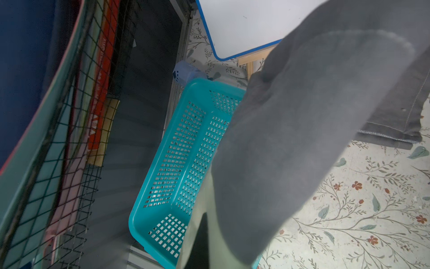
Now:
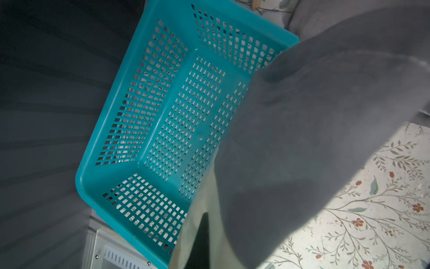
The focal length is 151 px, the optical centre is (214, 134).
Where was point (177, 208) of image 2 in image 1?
hidden
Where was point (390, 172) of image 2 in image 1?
[385, 189]
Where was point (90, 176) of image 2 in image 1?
[139, 217]
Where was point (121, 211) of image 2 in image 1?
[161, 244]
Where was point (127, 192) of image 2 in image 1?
[165, 230]
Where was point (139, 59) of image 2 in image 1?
[176, 126]
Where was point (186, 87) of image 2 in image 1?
[207, 138]
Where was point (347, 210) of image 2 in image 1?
[359, 228]
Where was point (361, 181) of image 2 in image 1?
[363, 200]
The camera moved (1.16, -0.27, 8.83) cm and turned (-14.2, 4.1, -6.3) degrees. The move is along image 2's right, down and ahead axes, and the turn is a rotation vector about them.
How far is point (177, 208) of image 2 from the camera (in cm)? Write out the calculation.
Same point in image 1: hidden, so can't triangulate
Depth by eye ≈ 32.1 cm
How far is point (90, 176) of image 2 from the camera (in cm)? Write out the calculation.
Same point in image 1: (139, 217)
Lens distortion: small, but non-square pixels can throw off triangulation
Depth by eye ≈ 26.3 cm
